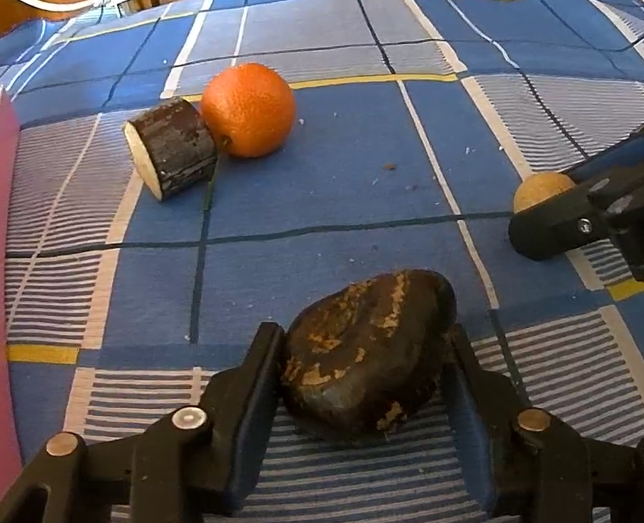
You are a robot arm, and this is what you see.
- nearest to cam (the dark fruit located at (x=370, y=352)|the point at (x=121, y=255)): dark fruit located at (x=370, y=352)
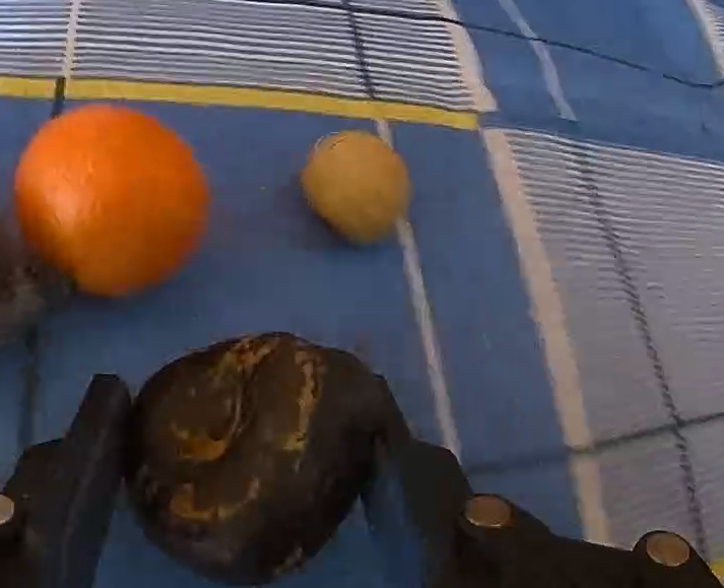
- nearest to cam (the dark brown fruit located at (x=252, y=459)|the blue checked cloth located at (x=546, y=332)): dark brown fruit
